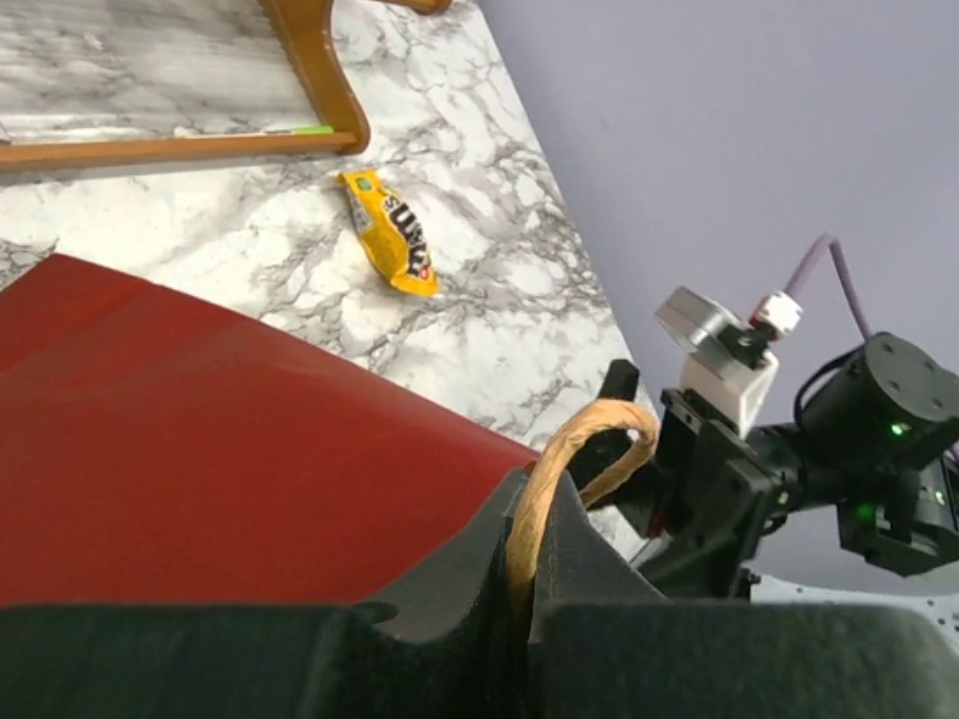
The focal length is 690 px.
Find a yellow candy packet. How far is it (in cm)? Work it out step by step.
Pixel: (391, 234)
Edges: (367, 171), (413, 294)
Size in pixels = sqrt((413 - 367)**2 + (294 - 171)**2) = 131 px
Actual size ~ 11.3 cm
Distance = focal length * actual size / size in pixels = 690 * 11.3 / 131 = 59.5 cm
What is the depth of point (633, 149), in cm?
86.1
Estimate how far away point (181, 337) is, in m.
0.309
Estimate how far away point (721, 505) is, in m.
0.334
